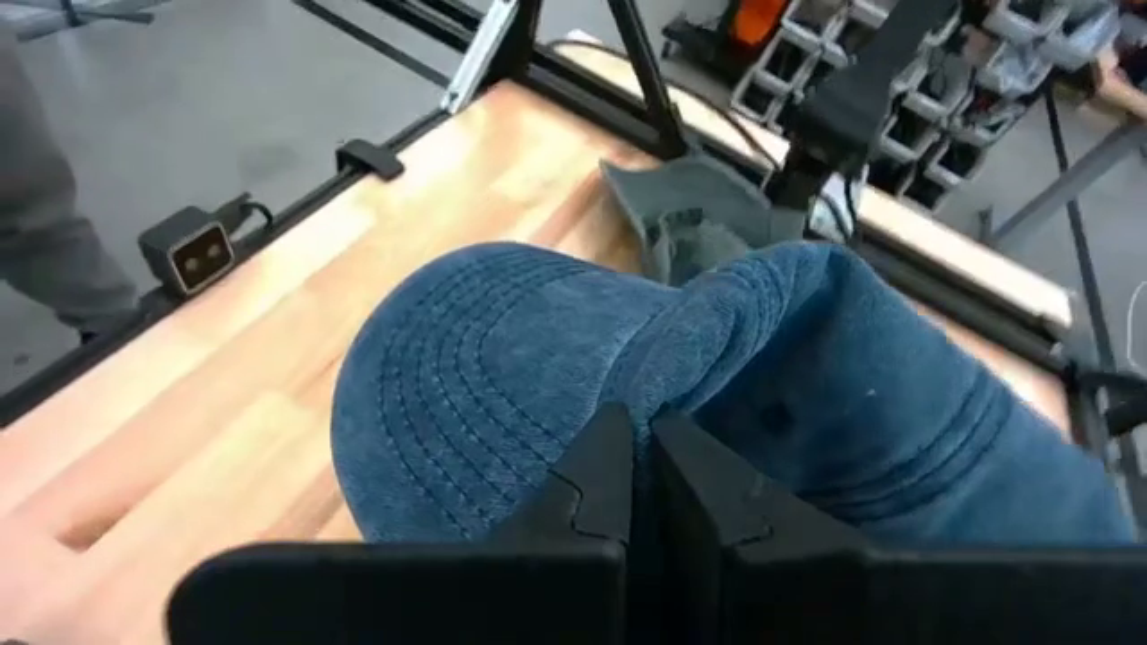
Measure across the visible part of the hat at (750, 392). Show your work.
Real span ≈ 16.7 cm
Edges: (336, 391), (1011, 393)
Span in pixels = sqrt((1011 - 336)^2 + (393 - 391)^2) = 675 px
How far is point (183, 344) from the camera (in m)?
0.389
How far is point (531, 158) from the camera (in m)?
0.615
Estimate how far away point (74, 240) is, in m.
0.847
